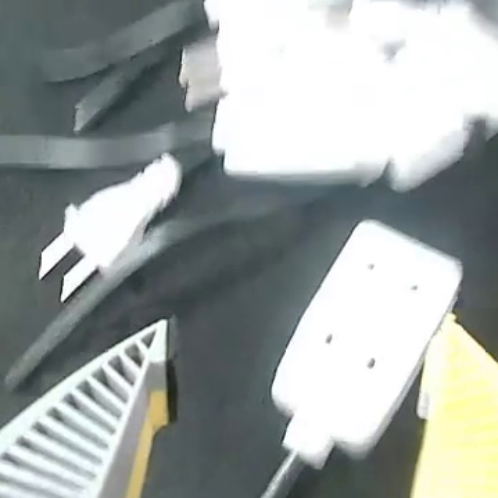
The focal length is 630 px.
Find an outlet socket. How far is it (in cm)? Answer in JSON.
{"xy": [369, 332], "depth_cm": 16.2}
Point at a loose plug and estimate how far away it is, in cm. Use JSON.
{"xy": [108, 217], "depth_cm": 20.6}
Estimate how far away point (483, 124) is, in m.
0.195
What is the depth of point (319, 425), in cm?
15.8
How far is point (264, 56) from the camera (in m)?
0.223
